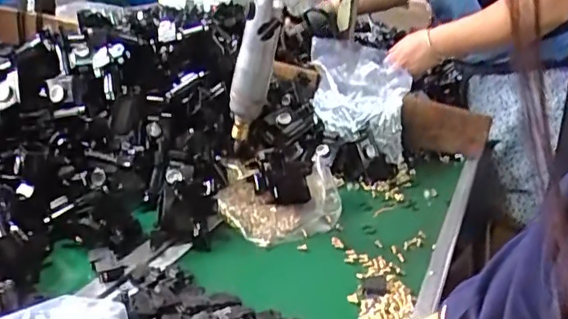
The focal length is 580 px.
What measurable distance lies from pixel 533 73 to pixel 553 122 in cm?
9.5

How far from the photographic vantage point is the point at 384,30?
1.669 meters

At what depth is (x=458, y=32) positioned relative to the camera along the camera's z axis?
1.052 metres

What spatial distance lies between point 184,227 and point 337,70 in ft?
1.458

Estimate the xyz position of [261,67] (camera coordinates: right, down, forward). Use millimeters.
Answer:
(-25, -106, 664)

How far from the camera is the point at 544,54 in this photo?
1.031 meters

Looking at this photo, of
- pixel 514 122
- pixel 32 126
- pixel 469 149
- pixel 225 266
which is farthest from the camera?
pixel 514 122

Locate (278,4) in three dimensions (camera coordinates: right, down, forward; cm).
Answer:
(-0.6, -16.9, 63.3)

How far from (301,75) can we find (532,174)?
18.47 inches

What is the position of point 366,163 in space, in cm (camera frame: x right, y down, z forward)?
(12.0, 0.6, 84.5)

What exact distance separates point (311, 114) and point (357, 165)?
132 mm

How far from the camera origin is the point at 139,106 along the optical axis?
2.490 feet

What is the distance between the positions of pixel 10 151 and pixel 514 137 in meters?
0.840

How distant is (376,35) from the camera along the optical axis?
1624 millimetres

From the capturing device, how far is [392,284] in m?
0.609

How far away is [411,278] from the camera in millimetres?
627

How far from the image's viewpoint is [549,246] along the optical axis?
27.2 cm

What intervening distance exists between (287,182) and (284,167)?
2.2 cm

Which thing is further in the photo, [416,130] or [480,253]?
[480,253]

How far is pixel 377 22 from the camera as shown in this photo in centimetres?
162.2

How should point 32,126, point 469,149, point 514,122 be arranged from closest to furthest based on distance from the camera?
point 32,126 → point 469,149 → point 514,122

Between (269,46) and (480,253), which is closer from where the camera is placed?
(269,46)
